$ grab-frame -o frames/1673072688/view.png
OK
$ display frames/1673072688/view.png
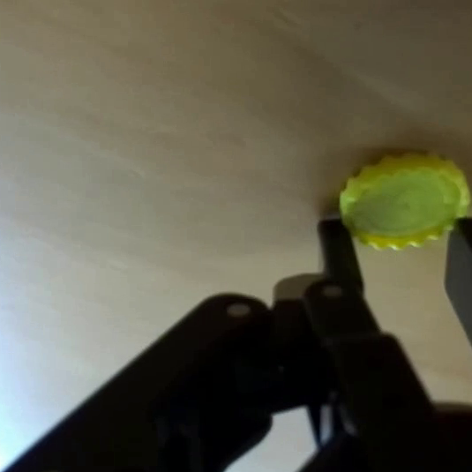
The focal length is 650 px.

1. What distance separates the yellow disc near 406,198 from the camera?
15.6 cm
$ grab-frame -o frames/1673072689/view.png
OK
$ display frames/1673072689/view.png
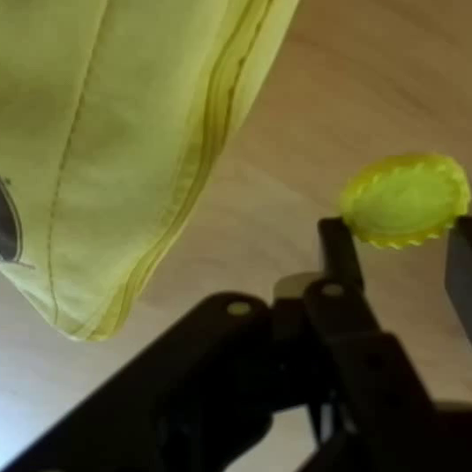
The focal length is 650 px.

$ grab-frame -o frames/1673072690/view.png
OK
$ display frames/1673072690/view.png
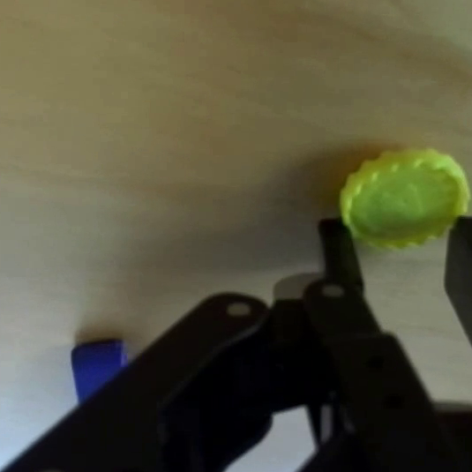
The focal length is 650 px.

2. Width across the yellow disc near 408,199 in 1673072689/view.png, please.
3.3 cm
